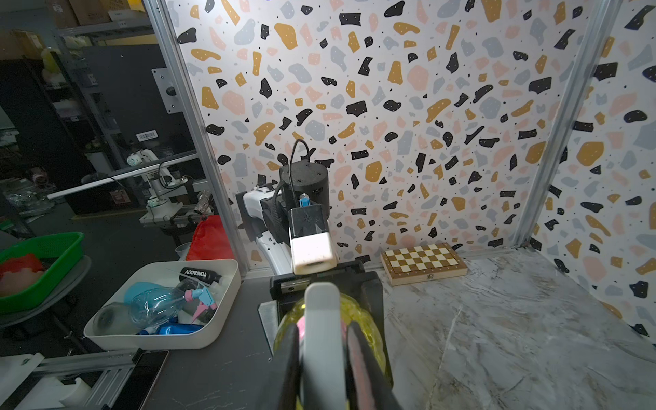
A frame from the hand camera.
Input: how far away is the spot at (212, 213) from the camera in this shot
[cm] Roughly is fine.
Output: Approximately 84 centimeters.
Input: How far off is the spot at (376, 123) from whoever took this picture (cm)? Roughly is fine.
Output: Approximately 66 centimeters.
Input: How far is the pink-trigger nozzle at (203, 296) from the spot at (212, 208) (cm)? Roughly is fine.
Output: Approximately 32 centimeters.
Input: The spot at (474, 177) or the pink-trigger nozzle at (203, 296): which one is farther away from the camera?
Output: The spot at (474, 177).
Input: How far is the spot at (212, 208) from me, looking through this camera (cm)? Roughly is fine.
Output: Approximately 85 centimeters.
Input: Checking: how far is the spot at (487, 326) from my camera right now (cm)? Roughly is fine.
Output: Approximately 58 centimeters.
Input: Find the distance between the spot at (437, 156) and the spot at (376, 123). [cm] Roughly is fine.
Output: Approximately 22 centimeters.
